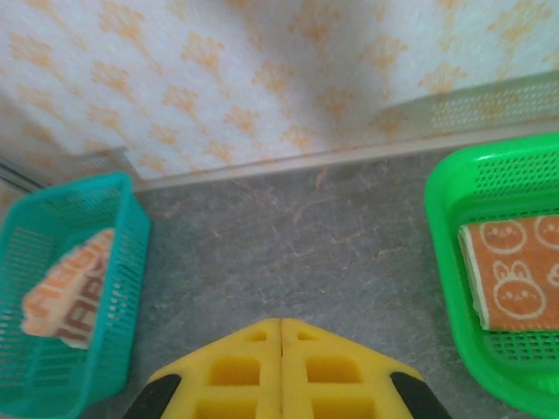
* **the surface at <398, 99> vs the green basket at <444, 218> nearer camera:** green basket at <444, 218>
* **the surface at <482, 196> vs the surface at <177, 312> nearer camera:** surface at <482, 196>
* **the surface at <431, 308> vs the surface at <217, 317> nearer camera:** surface at <431, 308>
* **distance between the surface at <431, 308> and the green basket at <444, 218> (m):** 0.122
